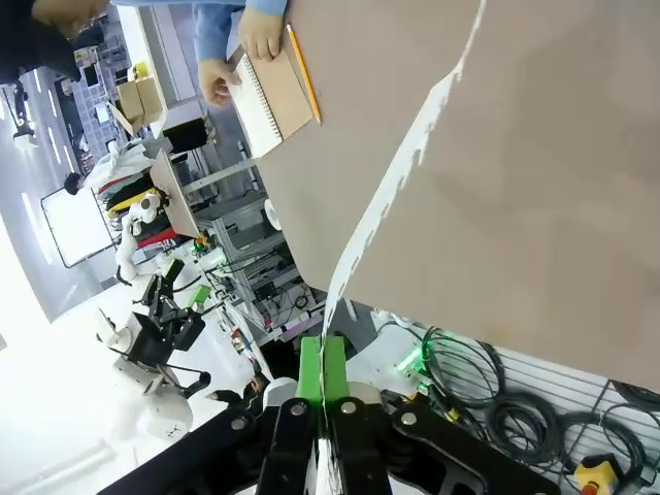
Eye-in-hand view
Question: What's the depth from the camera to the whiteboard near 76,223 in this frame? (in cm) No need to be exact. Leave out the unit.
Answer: 388

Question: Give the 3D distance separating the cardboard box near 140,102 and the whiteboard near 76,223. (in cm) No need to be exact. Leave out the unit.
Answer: 323

